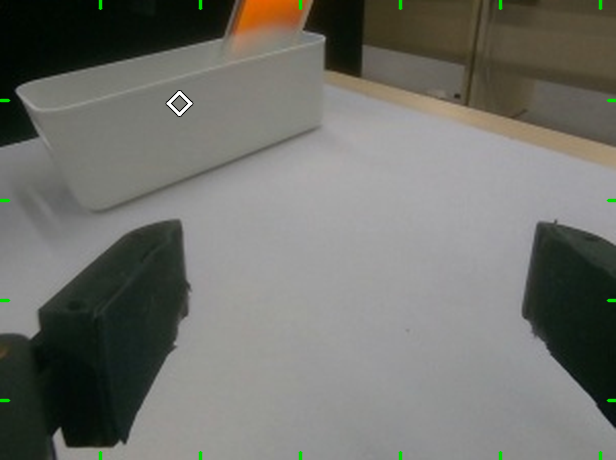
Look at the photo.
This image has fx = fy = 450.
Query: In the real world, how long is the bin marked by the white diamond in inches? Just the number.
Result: 10.1
